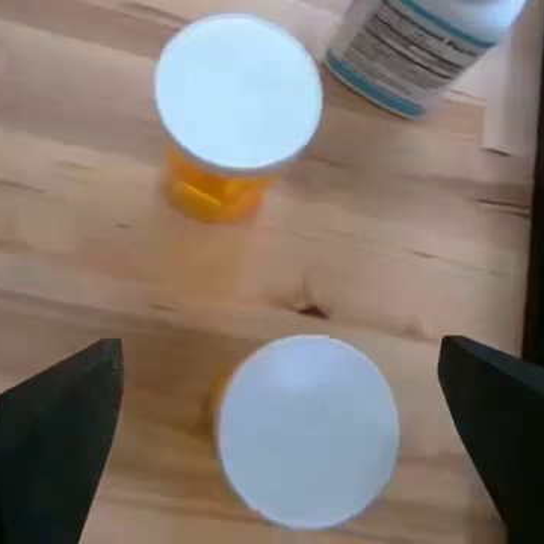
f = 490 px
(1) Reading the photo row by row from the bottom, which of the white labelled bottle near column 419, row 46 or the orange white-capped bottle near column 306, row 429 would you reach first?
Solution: the orange white-capped bottle
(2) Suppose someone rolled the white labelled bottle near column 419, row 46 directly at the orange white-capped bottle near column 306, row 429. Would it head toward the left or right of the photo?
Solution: left
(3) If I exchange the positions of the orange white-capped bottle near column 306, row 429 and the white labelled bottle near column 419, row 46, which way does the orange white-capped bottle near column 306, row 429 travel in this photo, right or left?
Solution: right
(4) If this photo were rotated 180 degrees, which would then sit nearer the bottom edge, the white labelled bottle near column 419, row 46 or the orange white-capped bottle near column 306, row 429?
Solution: the white labelled bottle
